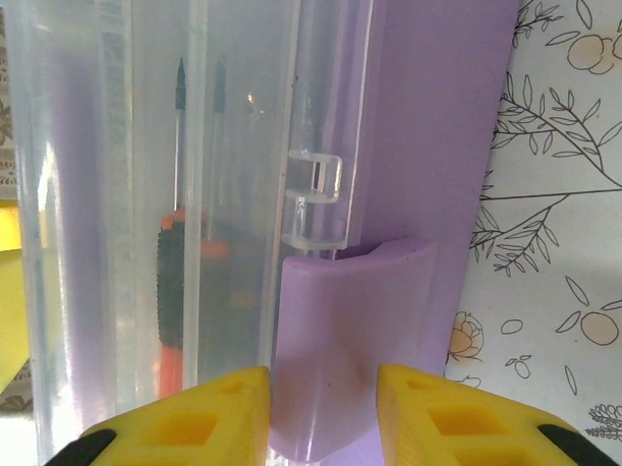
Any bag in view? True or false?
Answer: false
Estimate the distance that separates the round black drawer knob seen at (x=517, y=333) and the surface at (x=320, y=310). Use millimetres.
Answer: not visible
